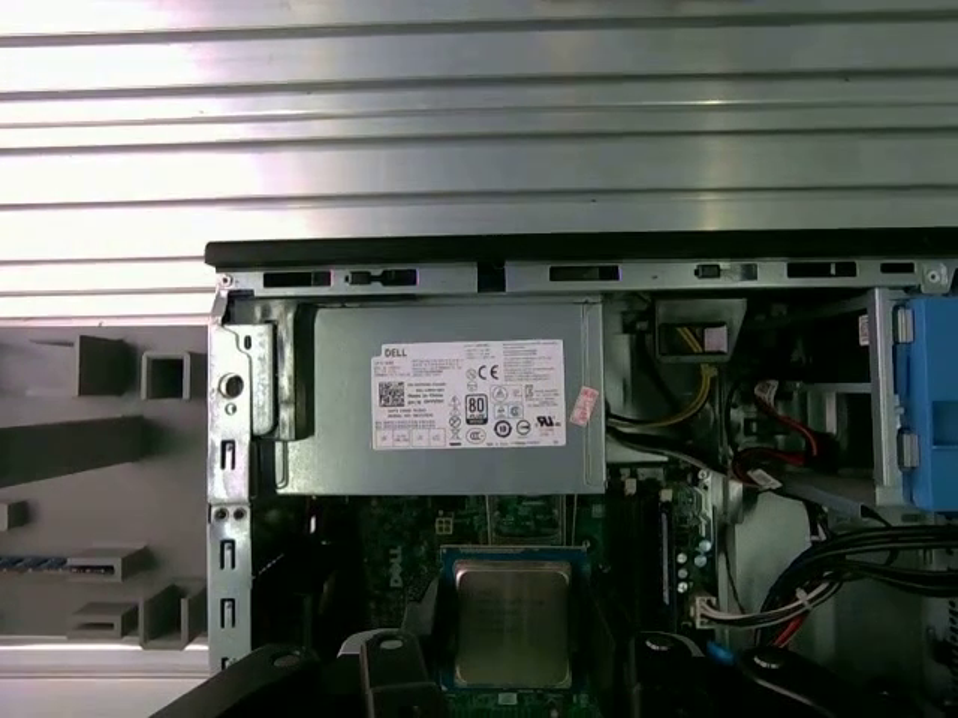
Check whether the width of the grey power supply box located at (x=464, y=397) is under 44 mm.
[A] Yes
[B] No
-> B
How long is the grey power supply box located at (x=464, y=397) please?
[A] 116 mm
[B] 60 mm
-> A
